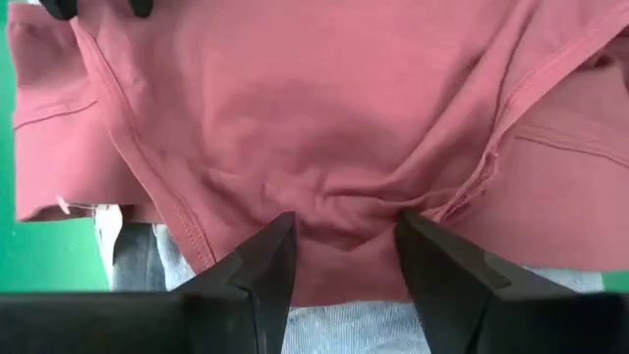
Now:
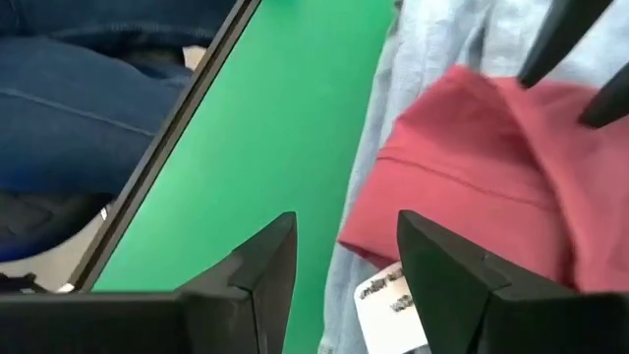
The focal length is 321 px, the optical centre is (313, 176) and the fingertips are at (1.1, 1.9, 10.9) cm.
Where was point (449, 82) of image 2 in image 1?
[13, 24]
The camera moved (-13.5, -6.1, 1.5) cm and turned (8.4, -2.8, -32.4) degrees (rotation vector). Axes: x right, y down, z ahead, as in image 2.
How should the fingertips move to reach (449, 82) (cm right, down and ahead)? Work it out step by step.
Match in image 1: (13, 24)
Lens distortion: small
Without the rotation = (13, 24) rotated by (-8.4, 2.8, 32.4) degrees = (163, -34)
Disparity in x = 163 - 449 = -286 px
Pixels from centre = 163 - 313 = -150 px
Depth = (focal length × move right - pixels from centre × move ahead) / disparity = (321 × (-13.5) - (-150) × 1.5) / (-286) = (-4333.5 - (-225)) / (-286) = -4108.5 / (-286) = 14.4 cm
Right of the camera = (x - centre x) × depth / focal length = (449 - 313) × 14.4 / 321 = 6.1 cm
Down from the camera = (y - centre y) × depth / focal length = (82 - 176) × 14.4 / 321 = -4.2 cm
Offset = (right, down, depth) - fingertips = (6.1, -4.2, 14.4) - (1.1, 1.9, 10.9) = (5.0, -6.1, 3.5) cm
Between the fingers? no
